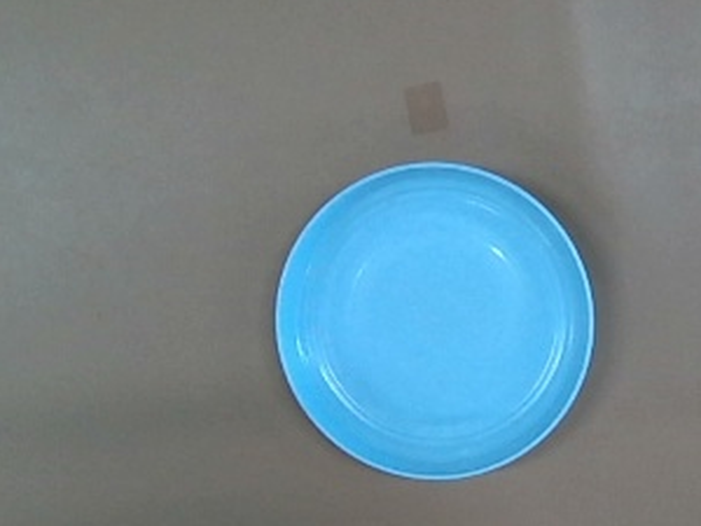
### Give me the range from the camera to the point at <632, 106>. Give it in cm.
approximately 55.5 centimetres

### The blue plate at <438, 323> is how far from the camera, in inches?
approximately 22.7 inches

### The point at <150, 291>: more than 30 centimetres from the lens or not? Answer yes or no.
yes

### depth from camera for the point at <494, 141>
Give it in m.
approximately 0.571 metres

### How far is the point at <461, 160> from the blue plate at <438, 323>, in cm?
approximately 10.5 centimetres

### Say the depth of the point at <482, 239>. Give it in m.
approximately 0.568 metres

